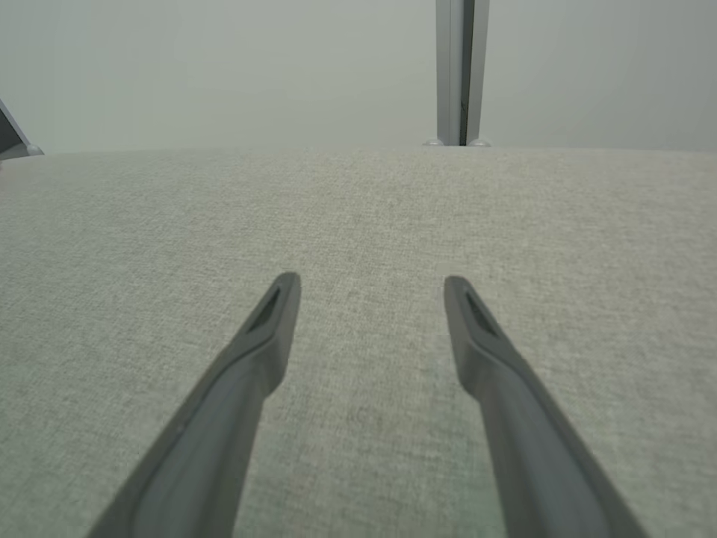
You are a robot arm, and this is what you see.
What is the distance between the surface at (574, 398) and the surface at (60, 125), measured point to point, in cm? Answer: 105.6
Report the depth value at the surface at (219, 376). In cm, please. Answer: 7.4
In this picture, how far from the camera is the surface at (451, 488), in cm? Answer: 9.8
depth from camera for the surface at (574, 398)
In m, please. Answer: 0.110
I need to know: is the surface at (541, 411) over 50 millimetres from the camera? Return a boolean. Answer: True
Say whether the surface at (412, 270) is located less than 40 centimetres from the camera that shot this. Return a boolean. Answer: True
